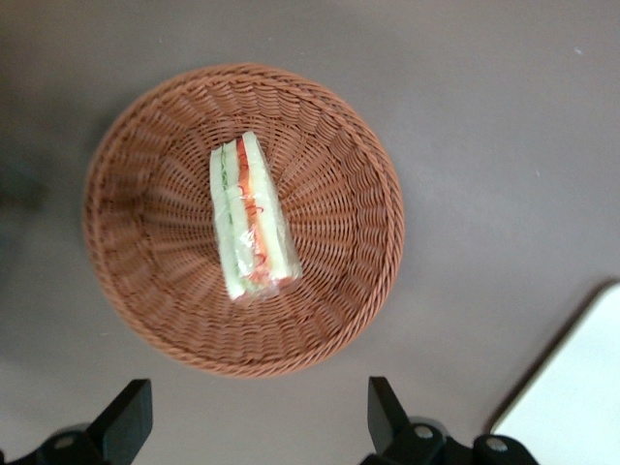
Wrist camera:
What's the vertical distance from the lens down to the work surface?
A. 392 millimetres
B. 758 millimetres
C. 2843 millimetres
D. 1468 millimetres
A.

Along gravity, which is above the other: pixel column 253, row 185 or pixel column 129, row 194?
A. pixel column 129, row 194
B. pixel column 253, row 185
B.

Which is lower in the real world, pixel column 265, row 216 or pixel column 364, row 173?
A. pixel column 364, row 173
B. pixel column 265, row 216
A.

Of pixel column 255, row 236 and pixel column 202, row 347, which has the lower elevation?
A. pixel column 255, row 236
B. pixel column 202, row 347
B.

